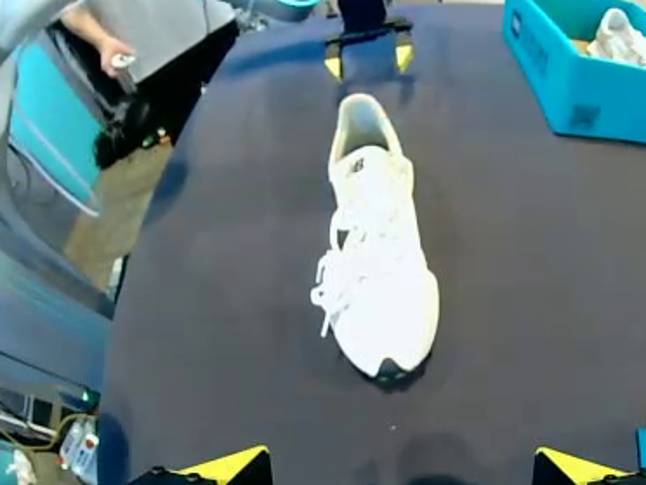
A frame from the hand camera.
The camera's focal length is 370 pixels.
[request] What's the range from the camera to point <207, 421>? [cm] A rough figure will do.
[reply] About 35cm
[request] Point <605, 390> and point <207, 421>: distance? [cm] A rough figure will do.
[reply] About 41cm
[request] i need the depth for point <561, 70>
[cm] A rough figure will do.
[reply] About 38cm
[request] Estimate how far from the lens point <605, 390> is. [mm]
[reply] About 249mm
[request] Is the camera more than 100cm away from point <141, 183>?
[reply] Yes
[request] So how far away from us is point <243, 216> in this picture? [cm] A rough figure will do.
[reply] About 49cm
